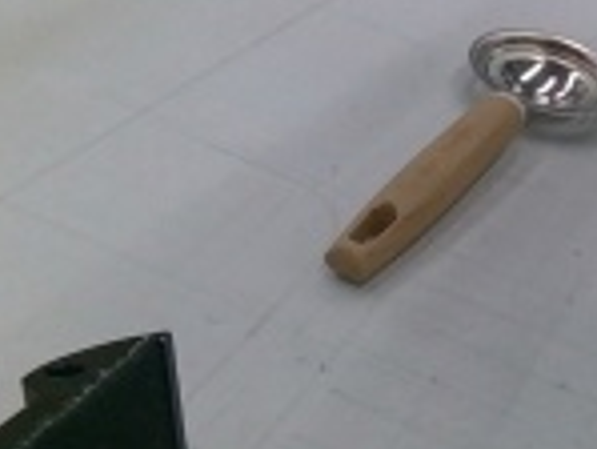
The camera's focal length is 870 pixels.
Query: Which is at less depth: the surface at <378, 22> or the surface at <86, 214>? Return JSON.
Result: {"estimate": "surface at <86, 214>"}
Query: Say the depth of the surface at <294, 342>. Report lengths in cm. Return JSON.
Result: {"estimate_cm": 27.3}
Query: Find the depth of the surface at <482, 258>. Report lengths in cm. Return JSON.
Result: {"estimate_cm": 30.9}
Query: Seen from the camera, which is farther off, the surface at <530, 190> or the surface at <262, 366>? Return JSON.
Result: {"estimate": "surface at <530, 190>"}
